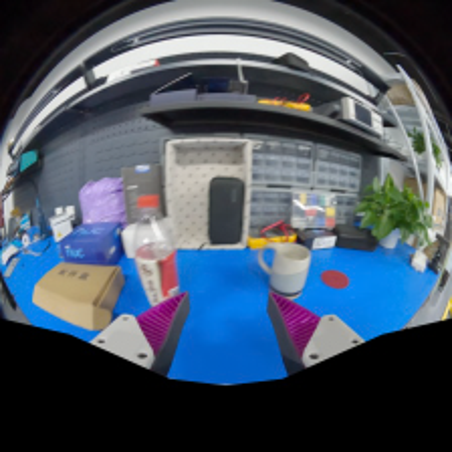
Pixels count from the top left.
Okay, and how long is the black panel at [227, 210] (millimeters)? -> Around 206 millimeters
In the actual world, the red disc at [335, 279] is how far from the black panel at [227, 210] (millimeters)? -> Around 379 millimeters
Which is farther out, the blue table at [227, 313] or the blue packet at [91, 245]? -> The blue packet
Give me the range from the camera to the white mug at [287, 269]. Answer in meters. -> Around 0.325 meters
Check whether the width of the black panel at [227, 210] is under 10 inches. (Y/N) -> Y
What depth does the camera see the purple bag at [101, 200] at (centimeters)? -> Around 50.8 centimeters
